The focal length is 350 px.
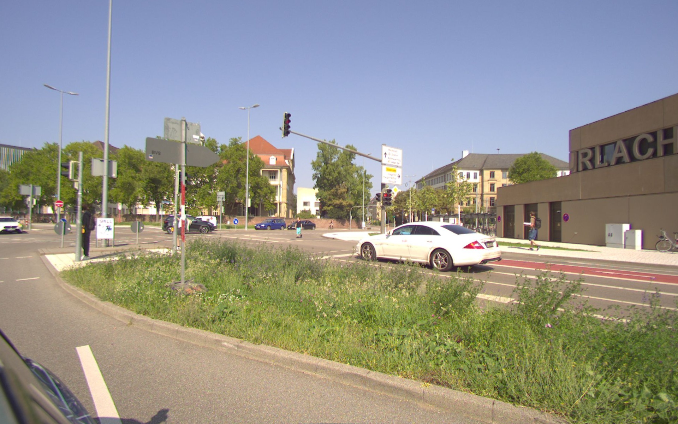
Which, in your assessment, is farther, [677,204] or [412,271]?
[677,204]

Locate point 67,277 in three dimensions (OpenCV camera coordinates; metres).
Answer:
(-5.48, 1.34, 7.26)

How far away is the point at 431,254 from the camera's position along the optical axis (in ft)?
33.9

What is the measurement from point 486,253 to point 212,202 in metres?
70.2

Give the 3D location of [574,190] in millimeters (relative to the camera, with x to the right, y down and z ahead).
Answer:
(15957, -1331, 23385)

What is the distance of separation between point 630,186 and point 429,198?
14756mm

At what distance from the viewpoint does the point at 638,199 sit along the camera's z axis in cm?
1893

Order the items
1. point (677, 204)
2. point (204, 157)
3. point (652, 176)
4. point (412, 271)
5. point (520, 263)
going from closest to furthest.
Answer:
point (204, 157)
point (412, 271)
point (520, 263)
point (677, 204)
point (652, 176)

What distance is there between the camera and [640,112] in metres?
18.8

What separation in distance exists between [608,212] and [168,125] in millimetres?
24178

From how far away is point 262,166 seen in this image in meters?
78.7

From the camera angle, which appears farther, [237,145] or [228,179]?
[237,145]

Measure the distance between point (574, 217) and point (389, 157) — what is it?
1302cm

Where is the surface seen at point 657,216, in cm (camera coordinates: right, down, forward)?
(1636, 29, 1782)

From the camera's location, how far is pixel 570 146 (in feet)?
78.1

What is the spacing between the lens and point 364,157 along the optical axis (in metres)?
21.9

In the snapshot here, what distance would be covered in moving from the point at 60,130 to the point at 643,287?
39956 mm

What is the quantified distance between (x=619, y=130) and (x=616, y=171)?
222 centimetres

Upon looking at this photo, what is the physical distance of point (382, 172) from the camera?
876 inches

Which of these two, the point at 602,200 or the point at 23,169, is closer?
the point at 602,200

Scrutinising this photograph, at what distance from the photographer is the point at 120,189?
7200cm

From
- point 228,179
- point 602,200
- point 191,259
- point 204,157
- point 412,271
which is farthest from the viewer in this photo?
point 228,179

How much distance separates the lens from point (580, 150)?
23079mm
